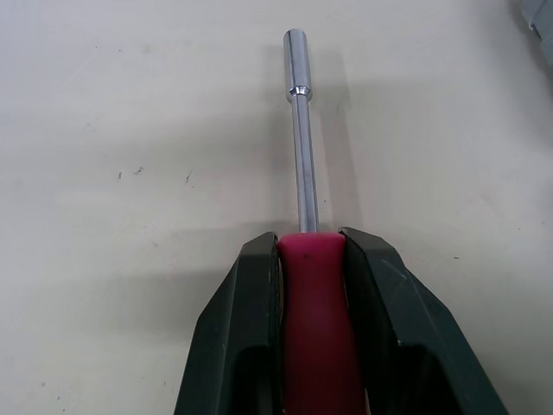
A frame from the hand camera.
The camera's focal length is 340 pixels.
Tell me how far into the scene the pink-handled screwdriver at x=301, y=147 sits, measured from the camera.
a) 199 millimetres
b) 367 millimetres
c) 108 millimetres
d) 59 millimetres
c)
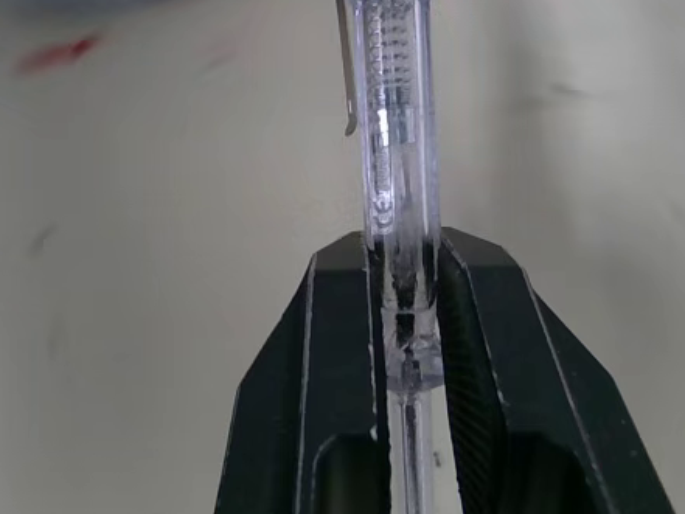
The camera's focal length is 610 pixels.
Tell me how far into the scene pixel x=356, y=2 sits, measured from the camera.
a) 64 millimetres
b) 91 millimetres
b)
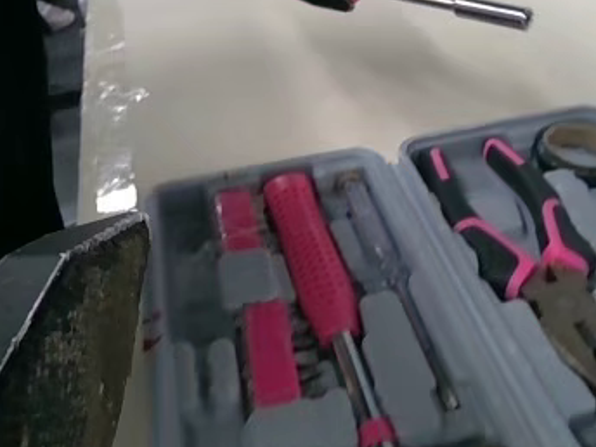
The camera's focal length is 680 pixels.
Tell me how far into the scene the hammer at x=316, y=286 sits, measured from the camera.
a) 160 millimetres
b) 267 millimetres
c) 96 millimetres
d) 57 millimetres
b)
